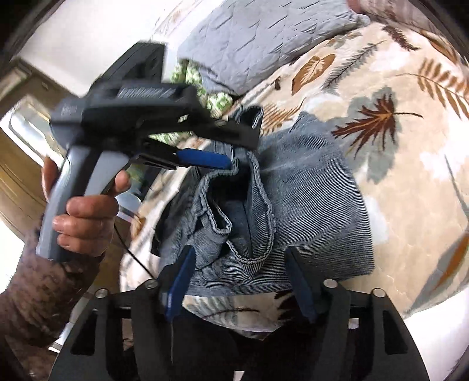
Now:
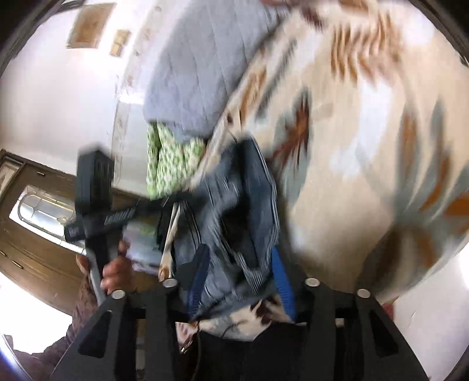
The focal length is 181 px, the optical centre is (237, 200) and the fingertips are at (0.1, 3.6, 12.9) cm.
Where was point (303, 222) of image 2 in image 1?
[390, 201]
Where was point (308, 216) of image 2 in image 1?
[396, 196]
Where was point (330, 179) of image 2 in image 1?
[421, 171]
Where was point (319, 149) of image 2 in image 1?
[409, 141]
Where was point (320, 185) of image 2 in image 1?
[411, 173]
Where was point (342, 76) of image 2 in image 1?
[431, 94]
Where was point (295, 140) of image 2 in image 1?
[377, 124]
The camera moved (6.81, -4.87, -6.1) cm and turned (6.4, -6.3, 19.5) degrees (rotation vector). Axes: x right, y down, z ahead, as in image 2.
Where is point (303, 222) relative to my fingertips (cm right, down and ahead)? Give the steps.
In image 1: (390, 201)
Lens distortion: too large to triangulate
Estimated depth ≈ 15.3 cm
Right of the camera ≈ 5.9 cm
Down from the camera ≈ 2.0 cm
From the fingertips = (right, down, depth) − fingertips = (5.9, 2.0, 15.3) − (0.1, 3.6, 12.9) = (5.8, -1.6, 2.4) cm
Between the fingers? no
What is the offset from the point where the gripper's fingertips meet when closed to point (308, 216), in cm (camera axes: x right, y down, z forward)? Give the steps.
In image 1: (396, 196)
Lens distortion: too large to triangulate
Estimated depth ≈ 15.1 cm
Right of the camera ≈ 6.2 cm
Down from the camera ≈ 1.4 cm
From the fingertips = (right, down, depth) − fingertips = (6.2, 1.4, 15.1) − (0.1, 3.6, 12.9) = (6.1, -2.2, 2.2) cm
Between the fingers? no
